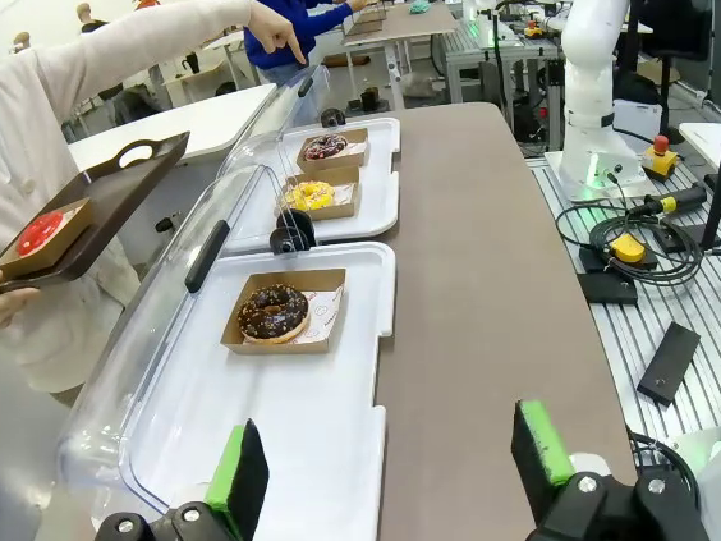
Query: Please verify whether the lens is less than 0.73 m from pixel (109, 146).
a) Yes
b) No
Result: b)
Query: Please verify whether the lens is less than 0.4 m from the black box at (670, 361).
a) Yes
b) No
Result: b)
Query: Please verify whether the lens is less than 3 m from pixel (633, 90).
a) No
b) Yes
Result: b)
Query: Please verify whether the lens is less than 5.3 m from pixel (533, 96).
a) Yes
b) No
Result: a)
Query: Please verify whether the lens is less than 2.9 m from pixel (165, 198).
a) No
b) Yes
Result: b)
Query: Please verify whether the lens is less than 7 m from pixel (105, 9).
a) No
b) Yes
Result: b)
